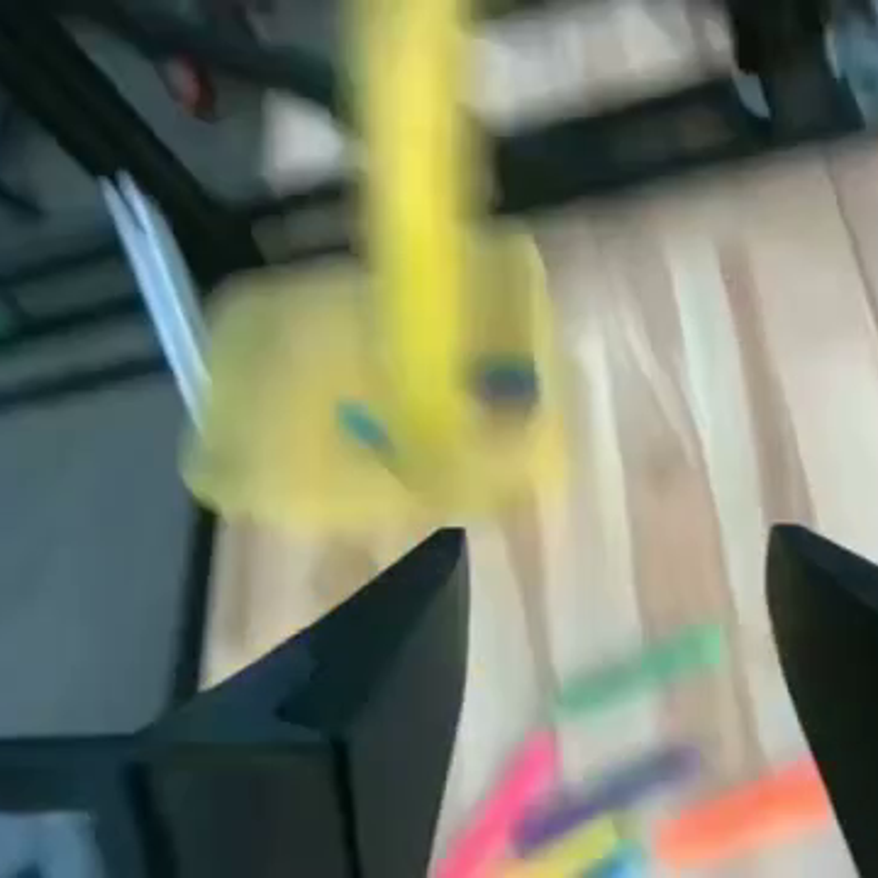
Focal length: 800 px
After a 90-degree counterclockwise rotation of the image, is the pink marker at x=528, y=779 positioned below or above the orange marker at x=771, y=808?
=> below
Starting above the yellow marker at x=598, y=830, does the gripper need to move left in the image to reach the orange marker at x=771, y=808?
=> no
